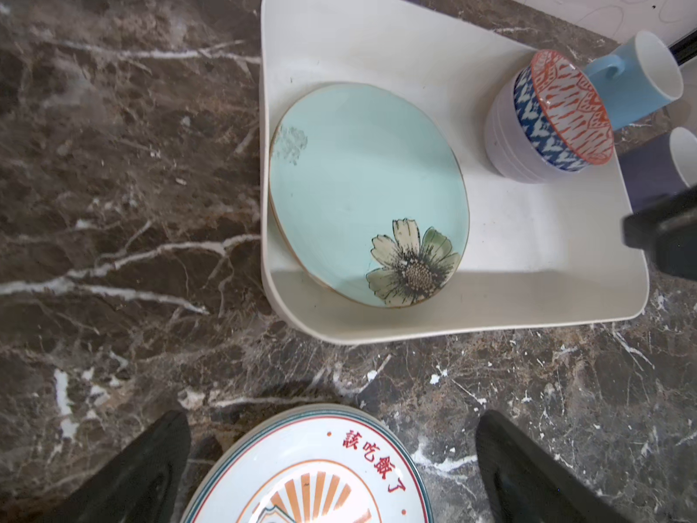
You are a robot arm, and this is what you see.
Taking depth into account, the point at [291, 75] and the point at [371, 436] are 11.9 inches apart.
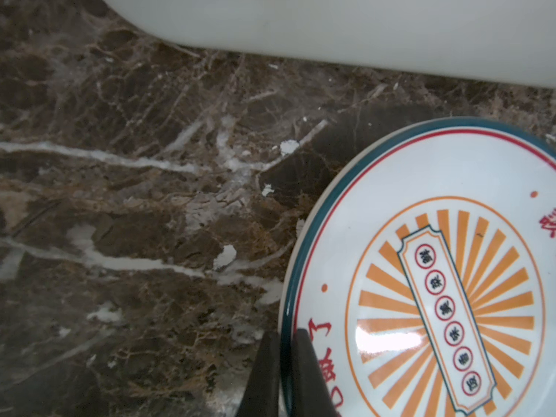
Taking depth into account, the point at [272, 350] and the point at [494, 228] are 5.0 inches apart.
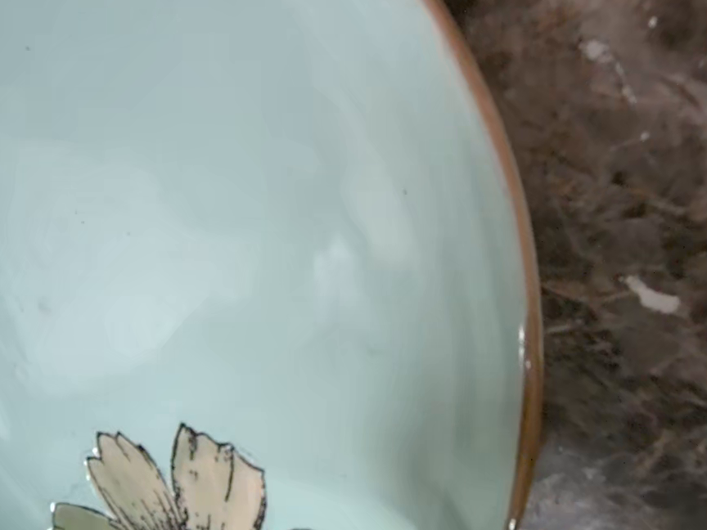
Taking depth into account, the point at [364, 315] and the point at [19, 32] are 3.4 inches apart.
